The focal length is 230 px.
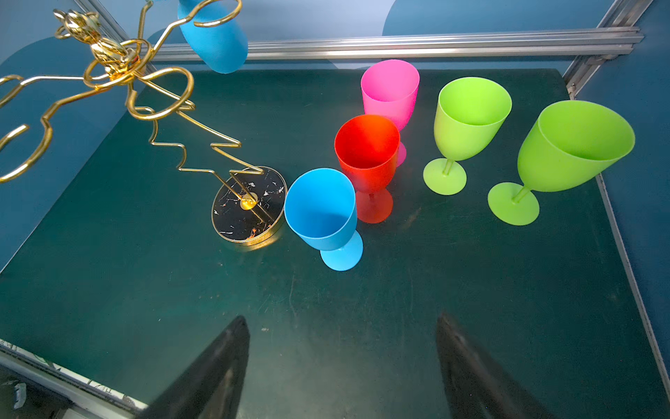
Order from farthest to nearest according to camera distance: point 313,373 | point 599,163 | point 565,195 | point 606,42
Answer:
point 606,42, point 565,195, point 313,373, point 599,163

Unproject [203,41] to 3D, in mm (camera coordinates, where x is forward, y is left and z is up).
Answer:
(315, 178, 189)

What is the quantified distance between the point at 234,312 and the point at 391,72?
17.42 inches

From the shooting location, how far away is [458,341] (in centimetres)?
7.9

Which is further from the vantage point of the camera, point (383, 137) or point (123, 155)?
point (123, 155)

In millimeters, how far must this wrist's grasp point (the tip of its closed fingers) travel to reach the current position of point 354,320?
292

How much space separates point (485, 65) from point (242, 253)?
637 millimetres

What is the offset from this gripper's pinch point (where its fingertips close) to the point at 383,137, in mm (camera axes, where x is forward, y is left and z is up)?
(235, -66, 123)

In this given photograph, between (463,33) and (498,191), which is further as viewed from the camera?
(463,33)

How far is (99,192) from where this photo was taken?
22.28 inches

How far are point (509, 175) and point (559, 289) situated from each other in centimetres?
17.8

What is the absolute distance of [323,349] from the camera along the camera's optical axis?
0.344 m

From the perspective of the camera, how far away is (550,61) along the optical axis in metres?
0.498

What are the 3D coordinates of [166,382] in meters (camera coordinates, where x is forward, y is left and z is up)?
(0.358, 0.259, -0.270)

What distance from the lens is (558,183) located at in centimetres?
28.2

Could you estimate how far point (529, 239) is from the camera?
1.200 feet

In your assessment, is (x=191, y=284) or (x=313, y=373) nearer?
(x=313, y=373)

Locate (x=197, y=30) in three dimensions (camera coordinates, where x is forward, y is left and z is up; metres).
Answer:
(0.306, 0.182, 0.196)

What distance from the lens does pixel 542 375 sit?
293 millimetres

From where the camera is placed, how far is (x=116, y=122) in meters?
0.712

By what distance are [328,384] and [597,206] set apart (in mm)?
480

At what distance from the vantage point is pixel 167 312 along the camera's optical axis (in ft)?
1.336

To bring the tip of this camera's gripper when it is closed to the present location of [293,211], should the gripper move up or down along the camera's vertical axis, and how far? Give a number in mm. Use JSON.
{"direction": "up", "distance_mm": 29}

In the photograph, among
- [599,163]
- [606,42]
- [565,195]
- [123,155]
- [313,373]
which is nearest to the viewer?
[599,163]

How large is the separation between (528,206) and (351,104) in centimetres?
39.5

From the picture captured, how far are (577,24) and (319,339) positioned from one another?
2.382 feet

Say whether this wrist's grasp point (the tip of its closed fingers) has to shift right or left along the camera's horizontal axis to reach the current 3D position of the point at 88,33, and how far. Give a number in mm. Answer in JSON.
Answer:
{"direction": "left", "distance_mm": 210}
